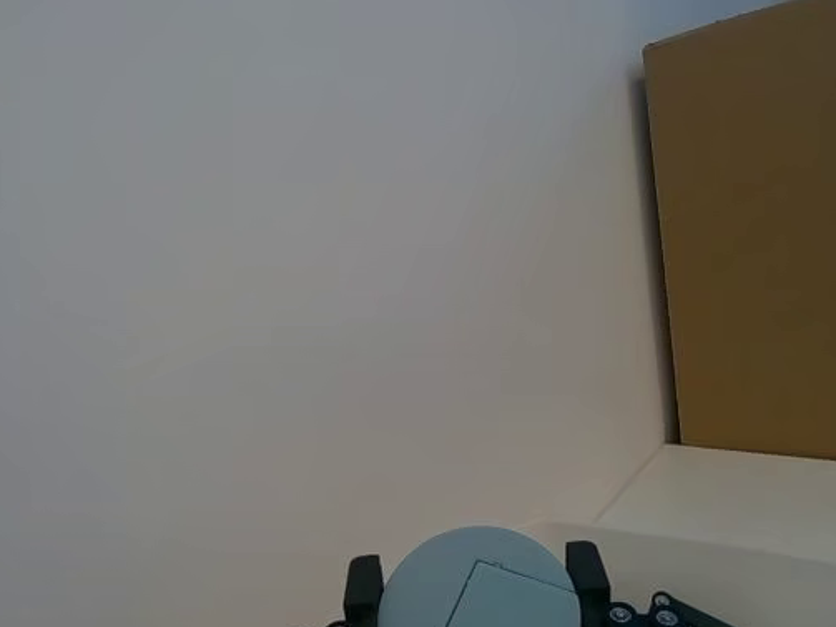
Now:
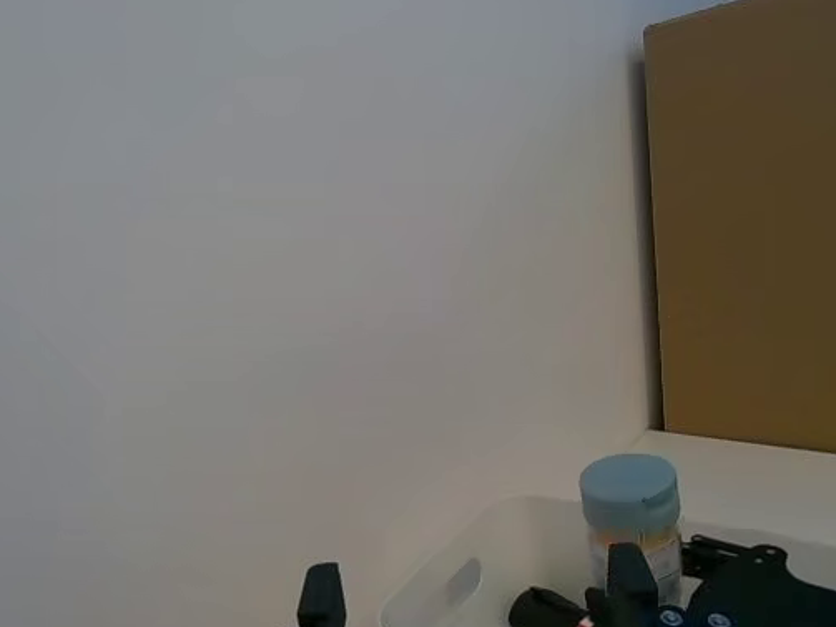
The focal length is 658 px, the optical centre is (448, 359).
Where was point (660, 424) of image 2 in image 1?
[676, 438]
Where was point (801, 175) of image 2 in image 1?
[809, 186]
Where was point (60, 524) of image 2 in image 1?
[88, 578]
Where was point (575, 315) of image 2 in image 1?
[587, 334]
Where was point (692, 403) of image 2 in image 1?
[708, 416]
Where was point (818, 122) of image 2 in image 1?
[823, 133]
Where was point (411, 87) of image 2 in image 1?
[416, 122]
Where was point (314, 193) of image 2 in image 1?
[325, 234]
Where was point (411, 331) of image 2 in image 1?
[425, 363]
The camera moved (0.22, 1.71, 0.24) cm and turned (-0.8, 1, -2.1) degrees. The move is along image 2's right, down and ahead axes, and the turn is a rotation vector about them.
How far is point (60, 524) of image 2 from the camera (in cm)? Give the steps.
Same point in image 1: (88, 578)
Lens distortion: small
Corrected for the turn = (88, 578) rotated by (0.8, -1, 2.1) degrees = (67, 556)
Disparity in y = 556 - 524 = 32 px
Pixels from centre = 556 - 359 = 197 px
Depth = (focal length * move down - pixels from centre * move ahead) / disparity = (658 * 1.71 - 197 * 0.24) / 32 = (1125.18 - 47.28) / 32 = 1077.9 / 32 = 33.7 cm
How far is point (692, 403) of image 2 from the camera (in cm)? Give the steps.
Same point in image 1: (708, 416)
Lens distortion: small
Corrected for the turn = (708, 416) rotated by (0.8, -1, 2.1) degrees = (692, 416)
Disparity in y = 416 - 403 = 13 px
Pixels from centre = 416 - 359 = 57 px
Depth = (focal length * move down - pixels from centre * move ahead) / disparity = (658 * 1.71 - 57 * 0.24) / 13 = (1125.18 - 13.68) / 13 = 1111.5 / 13 = 85.5 cm
